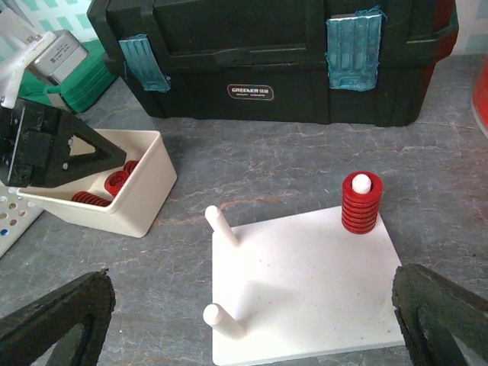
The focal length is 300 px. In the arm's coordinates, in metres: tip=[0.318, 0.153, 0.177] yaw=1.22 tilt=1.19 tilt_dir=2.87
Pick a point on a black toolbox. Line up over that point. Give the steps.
Black toolbox: at (259, 53)
Where the gripper would land: below the picture
Error right in the picture ≈ 0.004 m
Error up in the picture ≈ 0.251 m
Picture right, in the arm's axes = (cos(yaw), sin(yaw)) = (cos(1.22), sin(1.22)) = (0.344, 0.939)
Picture up, in the arm's axes = (-sin(yaw), cos(yaw)) = (-0.939, 0.344)
Move = error right * picture right + error up * picture up = 0.004 * (0.344, 0.939) + 0.251 * (-0.939, 0.344) = (-0.234, 0.090) m
New position = tip + move = (0.318, 0.153) + (-0.234, 0.090) = (0.084, 0.243) m
Length of the move = sqrt((-0.234)^2 + 0.090^2) = 0.251 m
Lined up to begin with (within 0.02 m)? 0.251 >= 0.02, so no
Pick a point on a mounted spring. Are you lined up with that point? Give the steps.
Mounted spring: at (360, 201)
Where the gripper would land: below the picture
Error right in the picture ≈ 0.065 m
Error up in the picture ≈ 0.095 m
Picture right, in the arm's axes = (cos(yaw), sin(yaw)) = (cos(1.22), sin(1.22)) = (0.344, 0.939)
Picture up, in the arm's axes = (-sin(yaw), cos(yaw)) = (-0.939, 0.344)
Move = error right * picture right + error up * picture up = 0.065 * (0.344, 0.939) + 0.095 * (-0.939, 0.344) = (-0.067, 0.094) m
New position = tip + move = (0.318, 0.153) + (-0.067, 0.094) = (0.251, 0.247) m
Length of the move = sqrt((-0.067)^2 + 0.094^2) = 0.115 m
Lined up (within 0.02 m)? 0.115 >= 0.02, so no
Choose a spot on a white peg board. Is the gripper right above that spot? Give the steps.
White peg board: at (305, 312)
Where the gripper would land: below the picture
Error right in the picture ≈ 0.014 m
Error up in the picture ≈ 0.036 m
Picture right, in the arm's axes = (cos(yaw), sin(yaw)) = (cos(1.22), sin(1.22)) = (0.344, 0.939)
Picture up, in the arm's axes = (-sin(yaw), cos(yaw)) = (-0.939, 0.344)
Move = error right * picture right + error up * picture up = 0.014 * (0.344, 0.939) + 0.036 * (-0.939, 0.344) = (-0.029, 0.026) m
New position = tip + move = (0.318, 0.153) + (-0.029, 0.026) = (0.289, 0.179) m
Length of the move = sqrt((-0.029)^2 + 0.026^2) = 0.039 m
Lined up (within 0.02 m)? 0.039 >= 0.02, so no
